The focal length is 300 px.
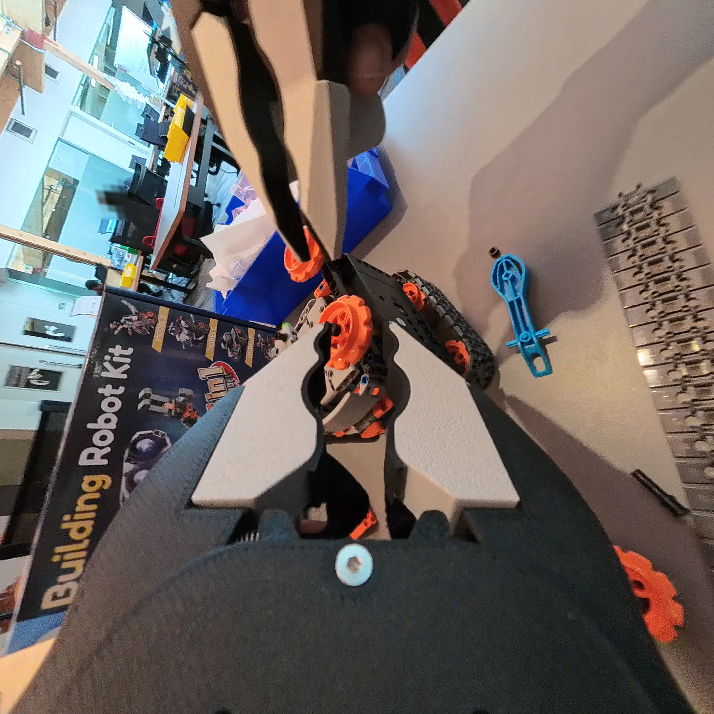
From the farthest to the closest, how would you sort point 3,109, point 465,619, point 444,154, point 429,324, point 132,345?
point 3,109, point 444,154, point 132,345, point 429,324, point 465,619

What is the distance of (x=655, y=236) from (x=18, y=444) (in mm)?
7492

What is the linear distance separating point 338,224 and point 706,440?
0.207m

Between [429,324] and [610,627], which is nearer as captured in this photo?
[610,627]

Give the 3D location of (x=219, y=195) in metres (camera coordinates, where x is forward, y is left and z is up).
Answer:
(3.765, 1.732, 2.036)

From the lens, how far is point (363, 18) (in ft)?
0.353

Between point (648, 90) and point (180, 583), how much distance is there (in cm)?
33.6

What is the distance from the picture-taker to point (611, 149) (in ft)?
0.670

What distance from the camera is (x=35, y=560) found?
214 millimetres

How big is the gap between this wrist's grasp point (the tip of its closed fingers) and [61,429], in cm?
127.5

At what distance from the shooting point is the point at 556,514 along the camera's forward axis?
0.060 m

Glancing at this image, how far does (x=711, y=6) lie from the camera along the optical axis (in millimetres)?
180

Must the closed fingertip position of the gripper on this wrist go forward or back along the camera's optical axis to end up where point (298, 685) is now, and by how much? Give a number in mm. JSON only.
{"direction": "back", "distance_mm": 114}

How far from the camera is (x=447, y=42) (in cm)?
34.3

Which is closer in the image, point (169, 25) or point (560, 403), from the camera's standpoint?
point (560, 403)

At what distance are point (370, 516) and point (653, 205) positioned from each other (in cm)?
30.7

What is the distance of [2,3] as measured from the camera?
405.2 cm

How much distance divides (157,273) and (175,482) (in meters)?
5.661

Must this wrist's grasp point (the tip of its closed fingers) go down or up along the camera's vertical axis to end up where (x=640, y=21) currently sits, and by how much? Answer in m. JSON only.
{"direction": "up", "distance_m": 0.216}

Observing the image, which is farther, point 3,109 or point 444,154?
point 3,109

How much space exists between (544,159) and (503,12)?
191 millimetres

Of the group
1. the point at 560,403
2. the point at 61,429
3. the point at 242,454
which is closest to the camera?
the point at 242,454

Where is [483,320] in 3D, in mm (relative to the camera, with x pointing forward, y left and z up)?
(246, -104, 30)

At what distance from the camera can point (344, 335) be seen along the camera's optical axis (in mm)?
148

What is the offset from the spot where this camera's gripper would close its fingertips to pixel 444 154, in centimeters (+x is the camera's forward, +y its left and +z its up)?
(16.2, -9.1, 19.6)

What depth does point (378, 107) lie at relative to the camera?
0.464 feet

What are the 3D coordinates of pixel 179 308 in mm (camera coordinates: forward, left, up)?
(312, 185, 51)
